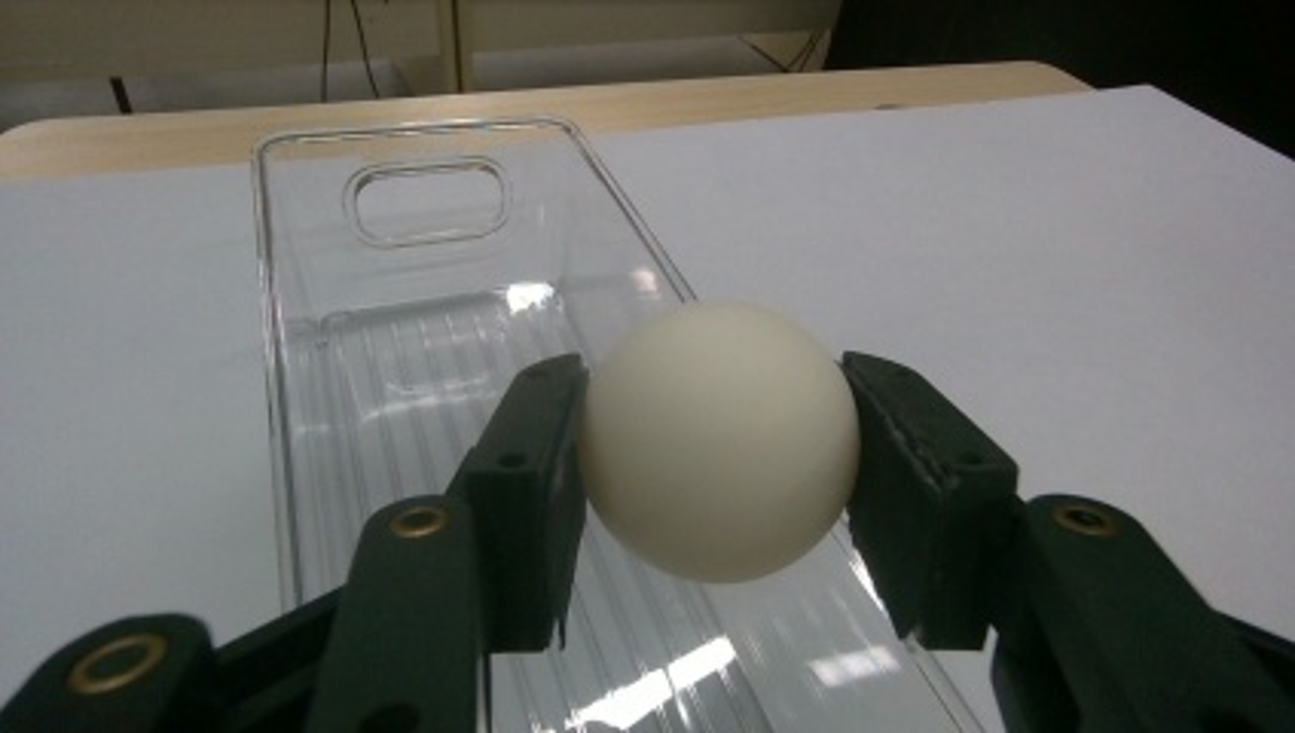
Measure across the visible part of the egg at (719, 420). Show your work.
Real size ~ 3.4 cm
Endpoints: (719, 303), (719, 581)
Size in the image = 581 - 303 = 278 px
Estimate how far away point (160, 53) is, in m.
1.15
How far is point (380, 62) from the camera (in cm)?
141.6
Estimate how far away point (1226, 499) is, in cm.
25.1
